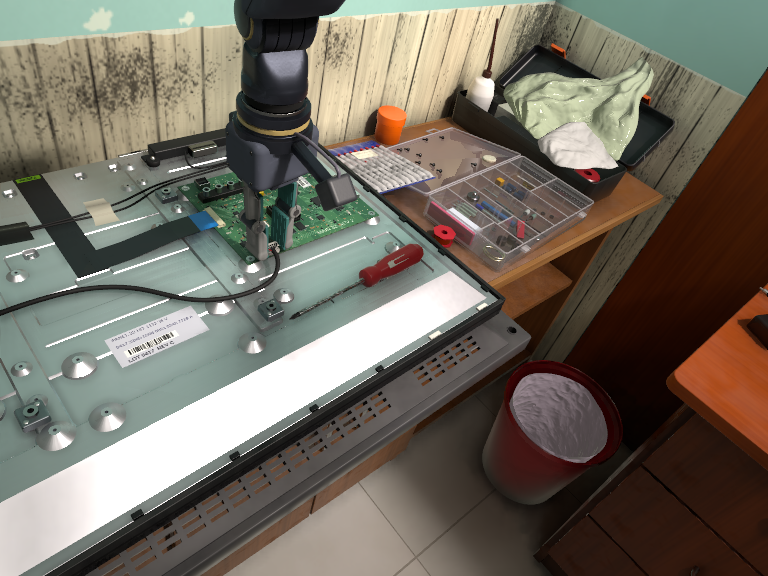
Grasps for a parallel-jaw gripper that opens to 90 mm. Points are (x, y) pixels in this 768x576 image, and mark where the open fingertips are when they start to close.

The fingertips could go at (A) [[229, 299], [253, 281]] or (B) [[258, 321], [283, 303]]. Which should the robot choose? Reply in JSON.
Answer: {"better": "B", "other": "misses"}

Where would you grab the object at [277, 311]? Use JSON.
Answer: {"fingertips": [[249, 316], [284, 300]]}

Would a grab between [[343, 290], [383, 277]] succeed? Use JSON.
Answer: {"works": false, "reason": "too_narrow"}

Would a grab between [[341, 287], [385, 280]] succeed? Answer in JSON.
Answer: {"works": false, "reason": "finger_hits_object"}

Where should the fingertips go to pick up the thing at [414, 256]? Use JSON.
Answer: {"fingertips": [[347, 274], [372, 297]]}

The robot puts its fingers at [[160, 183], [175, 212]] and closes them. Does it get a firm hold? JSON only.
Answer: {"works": true}

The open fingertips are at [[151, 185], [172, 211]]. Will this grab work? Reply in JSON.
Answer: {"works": true}

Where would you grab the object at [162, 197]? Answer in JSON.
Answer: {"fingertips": [[161, 183], [170, 212]]}

